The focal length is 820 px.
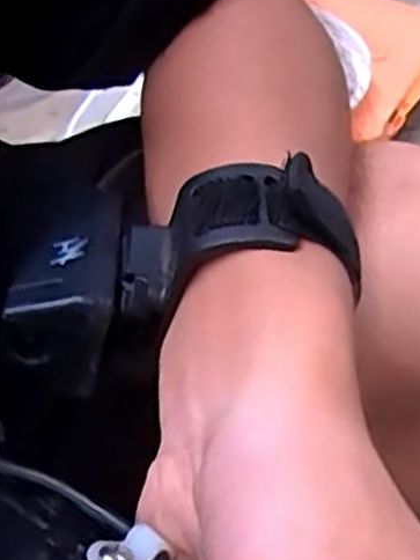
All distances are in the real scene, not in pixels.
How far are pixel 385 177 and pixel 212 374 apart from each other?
0.13 meters

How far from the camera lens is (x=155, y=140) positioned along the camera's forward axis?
0.30 meters

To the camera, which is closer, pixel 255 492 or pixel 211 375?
pixel 255 492

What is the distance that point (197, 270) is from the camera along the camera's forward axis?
228 millimetres

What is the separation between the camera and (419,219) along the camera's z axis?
0.28 metres

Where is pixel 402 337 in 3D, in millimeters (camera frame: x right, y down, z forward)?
(67, 20, 286)

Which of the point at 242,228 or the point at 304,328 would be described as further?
the point at 242,228

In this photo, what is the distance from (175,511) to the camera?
0.626 feet

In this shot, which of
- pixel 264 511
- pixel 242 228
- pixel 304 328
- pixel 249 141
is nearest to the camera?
pixel 264 511

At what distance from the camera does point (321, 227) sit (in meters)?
0.22

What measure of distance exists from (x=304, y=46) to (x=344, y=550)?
0.20 m

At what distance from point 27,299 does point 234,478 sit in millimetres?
87

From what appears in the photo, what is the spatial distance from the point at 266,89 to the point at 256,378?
0.412 ft

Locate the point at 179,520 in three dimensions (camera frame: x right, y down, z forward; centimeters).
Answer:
(-0.7, 5.3, 19.0)

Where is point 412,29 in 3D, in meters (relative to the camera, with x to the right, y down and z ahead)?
(0.251, -0.310, 0.986)

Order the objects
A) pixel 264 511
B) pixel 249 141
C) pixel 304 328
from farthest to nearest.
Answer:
pixel 249 141 → pixel 304 328 → pixel 264 511

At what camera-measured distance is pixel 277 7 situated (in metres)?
0.30

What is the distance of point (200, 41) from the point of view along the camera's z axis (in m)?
0.30

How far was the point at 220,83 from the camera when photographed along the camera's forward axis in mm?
281

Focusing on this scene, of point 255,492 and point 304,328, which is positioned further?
point 304,328

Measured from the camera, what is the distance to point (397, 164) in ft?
0.99

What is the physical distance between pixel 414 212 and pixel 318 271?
85mm
